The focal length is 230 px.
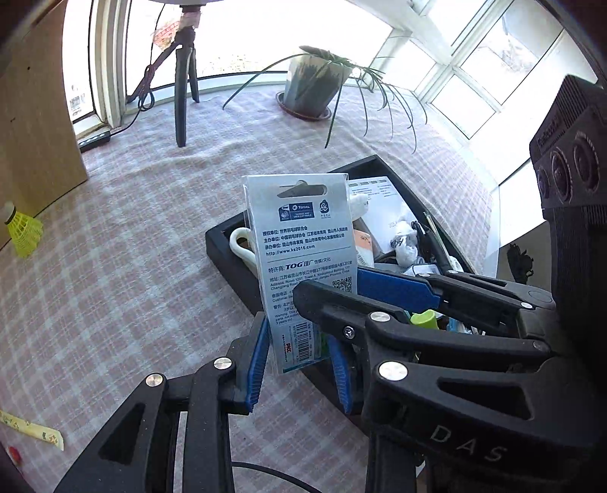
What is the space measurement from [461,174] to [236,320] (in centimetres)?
86.6

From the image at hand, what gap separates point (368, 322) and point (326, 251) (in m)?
0.054

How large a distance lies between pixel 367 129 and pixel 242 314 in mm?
513

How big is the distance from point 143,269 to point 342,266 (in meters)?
0.198

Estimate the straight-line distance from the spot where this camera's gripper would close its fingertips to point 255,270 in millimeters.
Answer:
70

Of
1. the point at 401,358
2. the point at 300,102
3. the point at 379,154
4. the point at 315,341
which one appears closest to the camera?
the point at 401,358

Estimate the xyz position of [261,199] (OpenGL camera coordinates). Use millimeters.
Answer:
(-19, 28, -111)

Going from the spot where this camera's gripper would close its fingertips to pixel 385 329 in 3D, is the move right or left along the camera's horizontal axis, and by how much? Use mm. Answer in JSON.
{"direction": "right", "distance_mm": 28}

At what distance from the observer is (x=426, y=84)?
37.92 inches

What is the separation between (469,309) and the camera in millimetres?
91

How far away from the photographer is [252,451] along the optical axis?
158 millimetres

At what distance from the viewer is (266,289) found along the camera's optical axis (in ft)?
0.361

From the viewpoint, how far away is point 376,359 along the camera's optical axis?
0.063 metres

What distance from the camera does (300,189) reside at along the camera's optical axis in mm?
119

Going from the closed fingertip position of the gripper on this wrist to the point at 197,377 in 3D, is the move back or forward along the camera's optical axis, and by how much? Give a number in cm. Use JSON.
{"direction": "back", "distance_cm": 6.5}

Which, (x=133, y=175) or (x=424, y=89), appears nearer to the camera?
(x=133, y=175)

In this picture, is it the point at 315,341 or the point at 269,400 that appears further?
the point at 269,400

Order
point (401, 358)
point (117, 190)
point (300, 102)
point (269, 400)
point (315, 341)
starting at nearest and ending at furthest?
point (401, 358), point (315, 341), point (269, 400), point (117, 190), point (300, 102)

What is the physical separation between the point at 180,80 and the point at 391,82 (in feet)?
3.551

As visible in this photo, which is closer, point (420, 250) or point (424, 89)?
point (420, 250)

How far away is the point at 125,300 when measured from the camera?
7.03 inches

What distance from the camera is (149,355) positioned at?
168 mm

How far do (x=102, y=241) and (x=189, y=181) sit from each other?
0.438 feet

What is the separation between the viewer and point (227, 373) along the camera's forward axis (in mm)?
69

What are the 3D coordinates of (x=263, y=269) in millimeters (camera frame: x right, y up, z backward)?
(-17, -6, -110)

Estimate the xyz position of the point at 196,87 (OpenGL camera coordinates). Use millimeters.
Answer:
(-184, 300, -302)

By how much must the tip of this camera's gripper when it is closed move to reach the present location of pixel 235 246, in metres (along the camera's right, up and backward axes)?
(-0.051, 0.042, -0.050)
